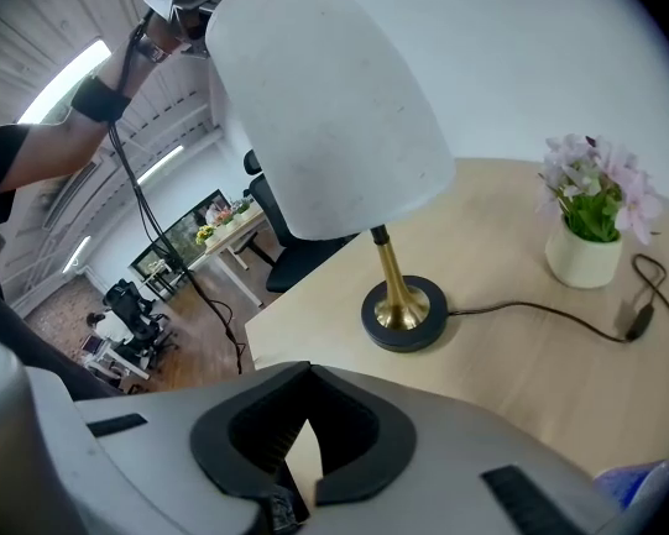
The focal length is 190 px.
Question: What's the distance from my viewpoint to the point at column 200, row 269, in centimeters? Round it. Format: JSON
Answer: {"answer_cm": 333}

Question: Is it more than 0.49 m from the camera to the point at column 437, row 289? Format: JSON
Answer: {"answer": false}

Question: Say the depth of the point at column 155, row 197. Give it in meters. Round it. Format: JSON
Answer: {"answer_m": 2.50}

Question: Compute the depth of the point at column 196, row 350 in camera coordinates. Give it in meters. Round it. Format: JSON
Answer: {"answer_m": 1.60}

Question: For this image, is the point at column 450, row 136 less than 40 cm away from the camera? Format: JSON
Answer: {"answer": false}

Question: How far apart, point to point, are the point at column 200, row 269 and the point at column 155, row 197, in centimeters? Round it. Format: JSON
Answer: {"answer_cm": 177}

